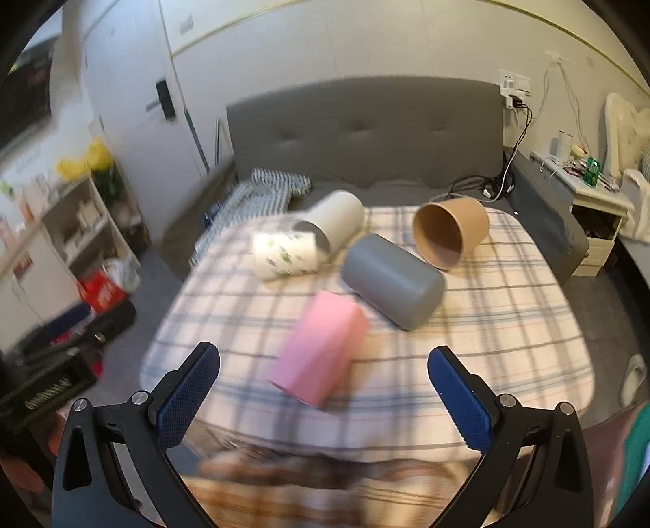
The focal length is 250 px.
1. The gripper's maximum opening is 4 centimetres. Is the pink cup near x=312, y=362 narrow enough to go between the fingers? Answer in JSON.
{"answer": false}
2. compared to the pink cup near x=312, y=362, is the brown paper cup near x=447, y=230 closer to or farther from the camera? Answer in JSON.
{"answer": "farther"}
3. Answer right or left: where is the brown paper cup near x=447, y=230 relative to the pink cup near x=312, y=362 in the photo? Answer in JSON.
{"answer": "right"}
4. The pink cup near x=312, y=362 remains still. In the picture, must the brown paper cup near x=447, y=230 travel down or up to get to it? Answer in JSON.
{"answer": "down"}
